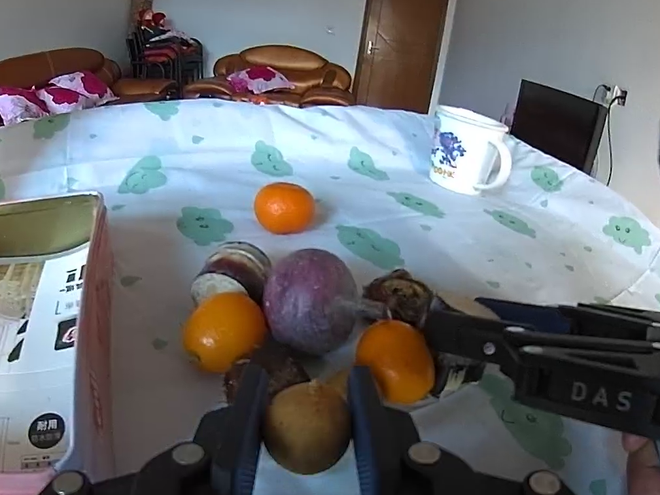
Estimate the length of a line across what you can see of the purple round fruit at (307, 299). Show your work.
Real size: about 4.4 cm
Opposite edges: (265, 286), (356, 314)
Size in the image = sqrt((356 - 265)^2 + (314 - 286)^2) = 95 px
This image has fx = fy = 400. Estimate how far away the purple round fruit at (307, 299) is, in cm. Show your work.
Depth = focal length * real size / size in the image = 400 * 4.4 / 95 = 18.5 cm
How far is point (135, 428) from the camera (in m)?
0.152
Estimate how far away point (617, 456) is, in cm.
15.3
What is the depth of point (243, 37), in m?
3.736
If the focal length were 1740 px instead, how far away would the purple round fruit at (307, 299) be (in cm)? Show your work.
Depth = focal length * real size / size in the image = 1740 * 4.4 / 95 = 80.6 cm
